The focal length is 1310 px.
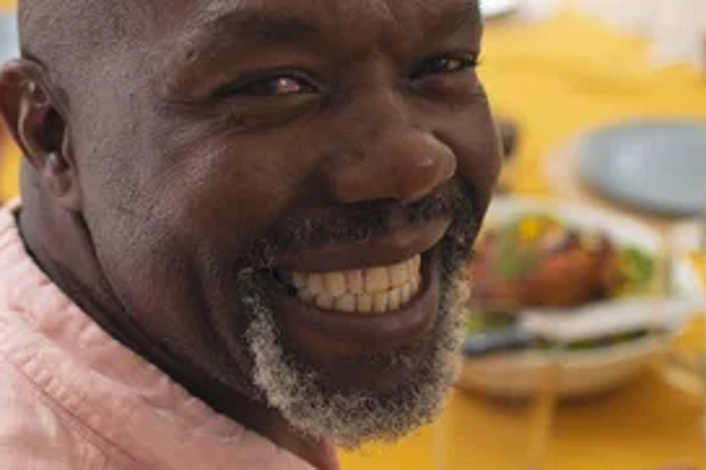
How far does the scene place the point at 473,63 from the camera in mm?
666

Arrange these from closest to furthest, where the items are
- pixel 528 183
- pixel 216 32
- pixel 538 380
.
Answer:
pixel 216 32
pixel 538 380
pixel 528 183

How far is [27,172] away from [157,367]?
13 cm

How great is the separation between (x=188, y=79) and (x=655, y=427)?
692 mm

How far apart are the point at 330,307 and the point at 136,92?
5.4 inches

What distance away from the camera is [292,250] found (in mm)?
598

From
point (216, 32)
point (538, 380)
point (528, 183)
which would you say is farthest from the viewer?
point (528, 183)

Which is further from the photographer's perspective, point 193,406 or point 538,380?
point 538,380

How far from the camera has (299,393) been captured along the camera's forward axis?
0.62 metres

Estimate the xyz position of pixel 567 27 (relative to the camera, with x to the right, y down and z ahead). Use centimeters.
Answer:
(35, -34, 213)

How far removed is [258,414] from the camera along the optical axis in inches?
27.7

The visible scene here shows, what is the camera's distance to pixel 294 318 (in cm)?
61

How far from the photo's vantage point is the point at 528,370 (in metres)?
1.09

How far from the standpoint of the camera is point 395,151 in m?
0.59

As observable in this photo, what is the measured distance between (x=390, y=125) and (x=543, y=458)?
1.84ft

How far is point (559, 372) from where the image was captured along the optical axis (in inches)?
43.7

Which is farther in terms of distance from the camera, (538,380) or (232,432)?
(538,380)

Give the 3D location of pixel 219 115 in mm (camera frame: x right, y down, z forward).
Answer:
(-60, -54, 586)

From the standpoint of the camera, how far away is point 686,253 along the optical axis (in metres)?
1.40

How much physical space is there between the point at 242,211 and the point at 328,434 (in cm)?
12

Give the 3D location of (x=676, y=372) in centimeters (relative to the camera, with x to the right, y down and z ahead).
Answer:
(30, 13, 122)

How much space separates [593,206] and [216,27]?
3.29 ft

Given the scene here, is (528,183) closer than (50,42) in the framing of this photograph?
No
